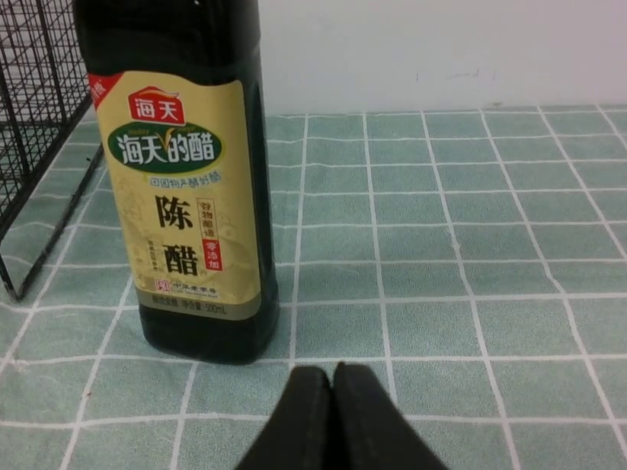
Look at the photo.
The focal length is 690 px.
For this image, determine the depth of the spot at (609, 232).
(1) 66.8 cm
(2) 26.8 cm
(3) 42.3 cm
(3) 42.3 cm
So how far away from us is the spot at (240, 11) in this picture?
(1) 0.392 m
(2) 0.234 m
(2) 0.234 m
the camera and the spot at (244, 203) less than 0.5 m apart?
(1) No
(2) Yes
(2) Yes
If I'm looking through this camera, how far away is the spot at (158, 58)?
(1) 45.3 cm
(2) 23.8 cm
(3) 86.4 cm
(2) 23.8 cm
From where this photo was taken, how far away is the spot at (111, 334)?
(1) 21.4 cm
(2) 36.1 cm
(2) 36.1 cm
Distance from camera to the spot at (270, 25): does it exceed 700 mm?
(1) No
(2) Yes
(1) No
